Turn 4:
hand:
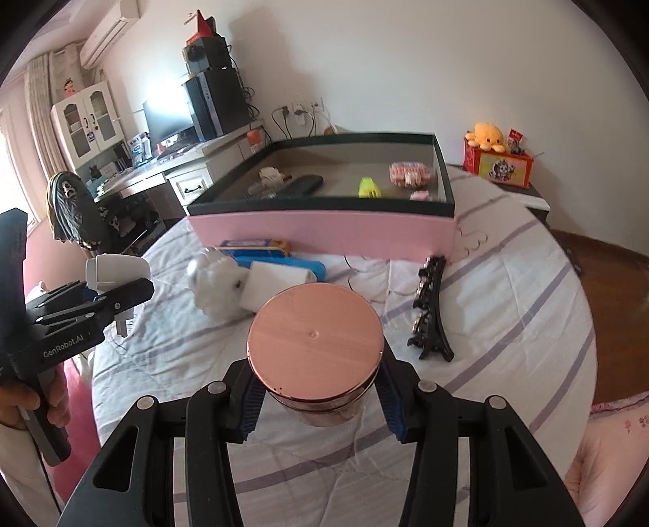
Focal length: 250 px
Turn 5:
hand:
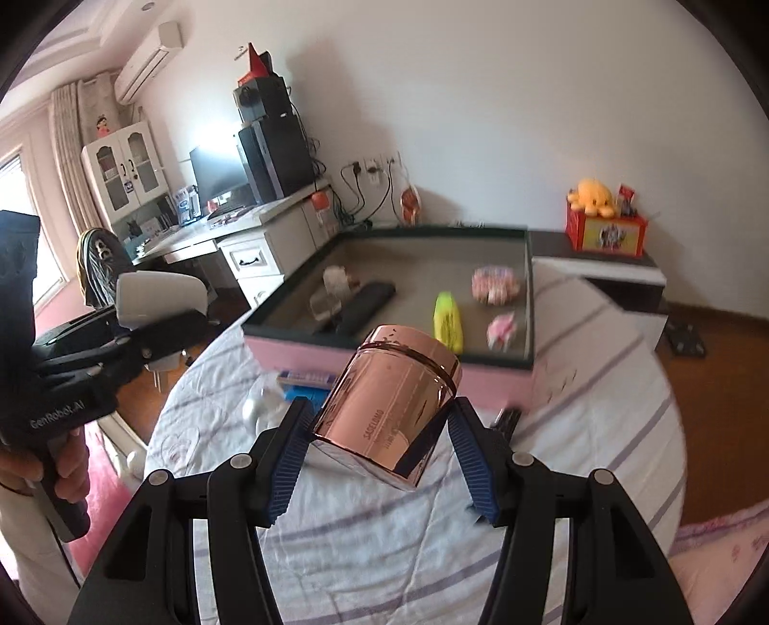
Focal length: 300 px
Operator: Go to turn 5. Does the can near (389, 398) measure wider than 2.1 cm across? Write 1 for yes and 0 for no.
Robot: 1
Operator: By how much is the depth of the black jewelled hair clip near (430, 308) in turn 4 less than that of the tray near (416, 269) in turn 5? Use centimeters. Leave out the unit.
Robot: 25.1
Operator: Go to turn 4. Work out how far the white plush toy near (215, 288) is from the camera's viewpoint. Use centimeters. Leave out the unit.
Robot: 17.7
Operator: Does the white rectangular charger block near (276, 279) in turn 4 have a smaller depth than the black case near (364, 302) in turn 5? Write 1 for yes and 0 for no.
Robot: 1
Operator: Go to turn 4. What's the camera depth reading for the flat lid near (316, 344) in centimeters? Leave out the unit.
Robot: 8.7
